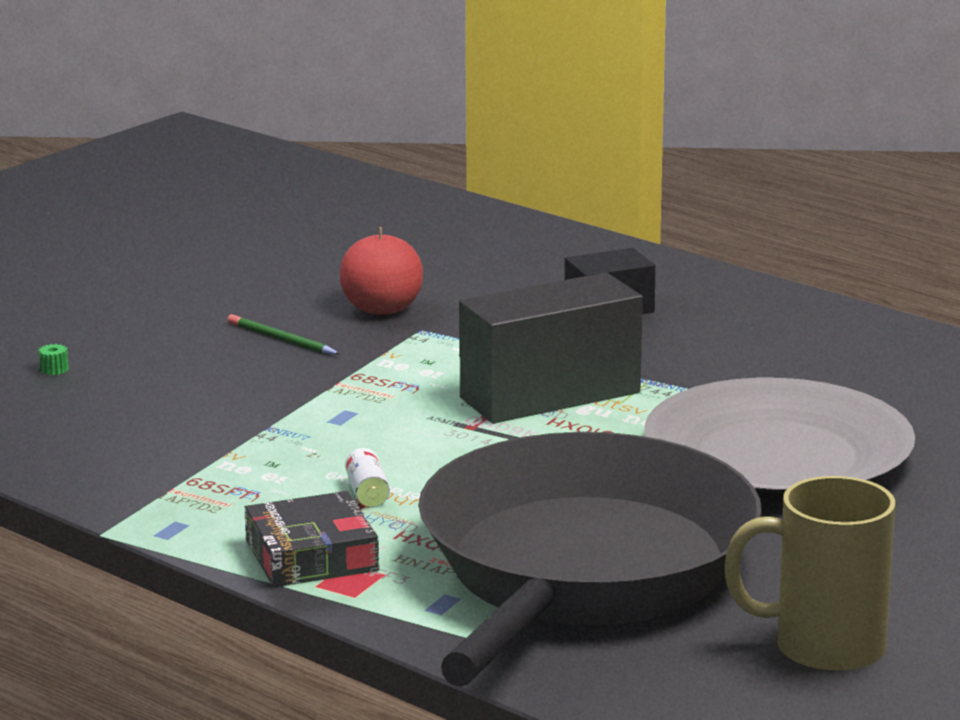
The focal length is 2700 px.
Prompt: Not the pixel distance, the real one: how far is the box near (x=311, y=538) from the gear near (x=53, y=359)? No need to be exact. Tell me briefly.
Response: The box near (x=311, y=538) and the gear near (x=53, y=359) are 0.4 m apart.

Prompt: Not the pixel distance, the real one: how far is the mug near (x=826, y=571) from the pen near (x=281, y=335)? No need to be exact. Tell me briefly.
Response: The mug near (x=826, y=571) and the pen near (x=281, y=335) are 0.7 m apart.

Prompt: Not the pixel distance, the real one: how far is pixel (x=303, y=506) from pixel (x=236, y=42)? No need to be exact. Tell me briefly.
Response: Pixel (x=303, y=506) and pixel (x=236, y=42) are 3.4 m apart.

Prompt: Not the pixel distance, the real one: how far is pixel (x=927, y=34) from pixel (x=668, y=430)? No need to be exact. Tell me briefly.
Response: Pixel (x=927, y=34) and pixel (x=668, y=430) are 3.2 m apart.

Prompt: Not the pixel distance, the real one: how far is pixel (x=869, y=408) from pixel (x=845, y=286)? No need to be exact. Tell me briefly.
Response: Pixel (x=869, y=408) and pixel (x=845, y=286) are 2.5 m apart.

